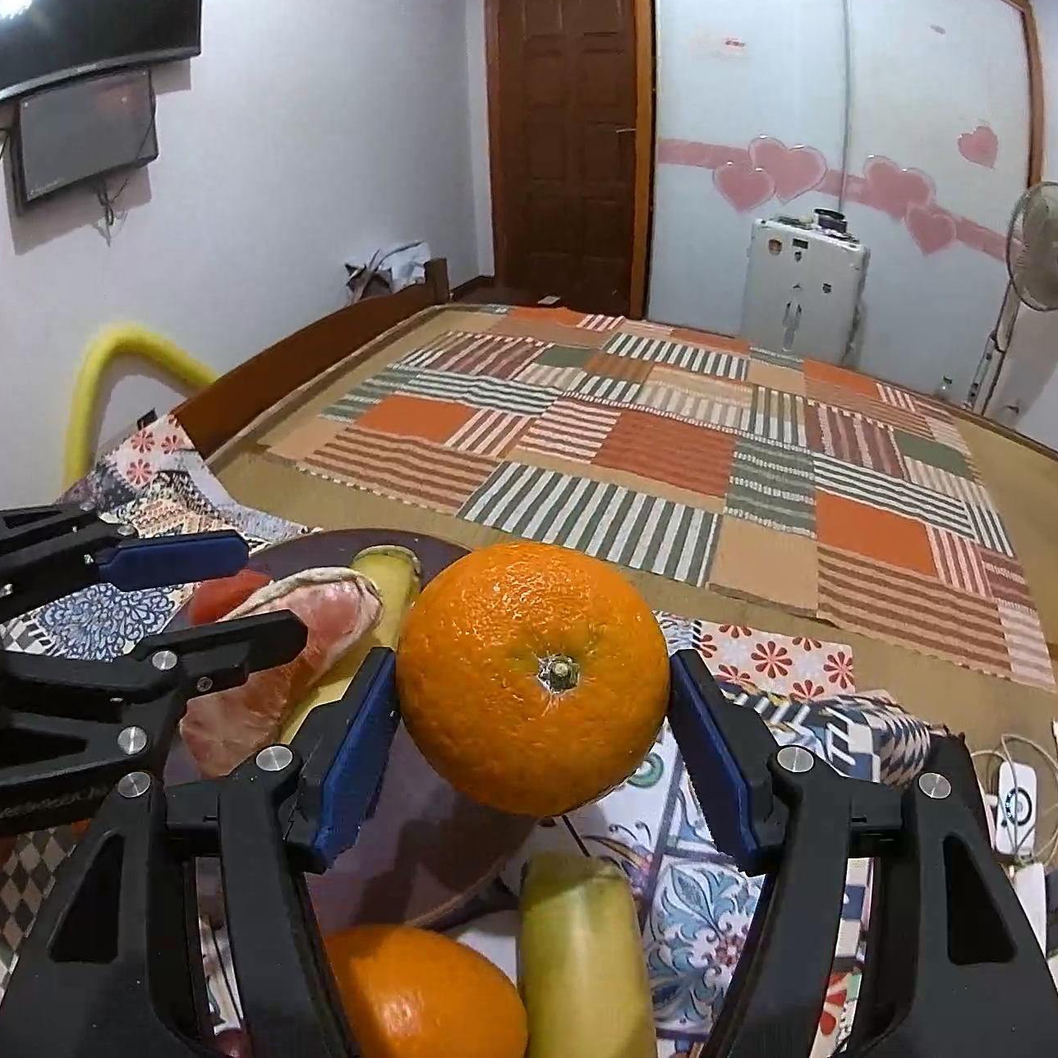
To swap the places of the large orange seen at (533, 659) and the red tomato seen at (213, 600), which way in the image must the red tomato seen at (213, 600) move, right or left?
right
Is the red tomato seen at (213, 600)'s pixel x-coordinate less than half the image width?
yes
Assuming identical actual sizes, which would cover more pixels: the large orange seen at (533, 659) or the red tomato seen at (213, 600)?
the large orange
